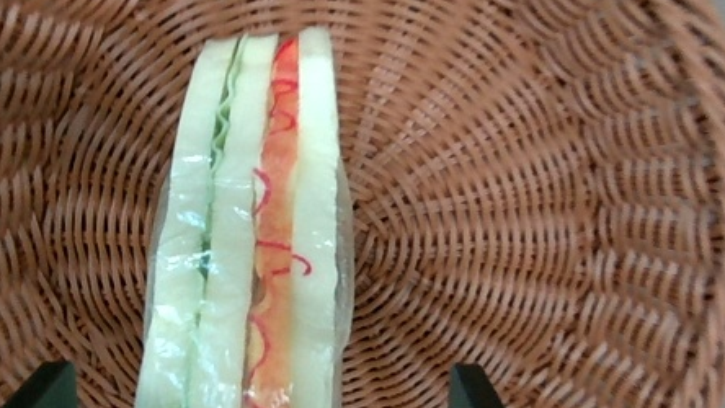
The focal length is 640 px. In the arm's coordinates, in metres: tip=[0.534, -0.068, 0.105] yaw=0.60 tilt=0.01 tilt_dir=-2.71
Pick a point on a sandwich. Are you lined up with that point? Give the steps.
Sandwich: at (250, 294)
Spot straight below the gripper: (267, 374)
Offset right in the image ~ -0.004 m
Offset up in the image ~ 0.020 m
Image right, in the arm's axes = (cos(yaw), sin(yaw)) = (cos(0.60), sin(0.60)) = (0.825, 0.565)
Image up, in the arm's axes = (-sin(yaw), cos(yaw)) = (-0.565, 0.825)
Move = offset right * image right + offset up * image up = -0.004 * (0.825, 0.565) + 0.020 * (-0.565, 0.825) = (-0.015, 0.014) m
Target = tip + move = (0.534, -0.068) + (-0.015, 0.014) = (0.519, -0.054) m
Length of the move = sqrt((-0.015)**2 + 0.014**2) = 0.021 m
Lined up (within 0.02 m)? 0.021 >= 0.02, so no
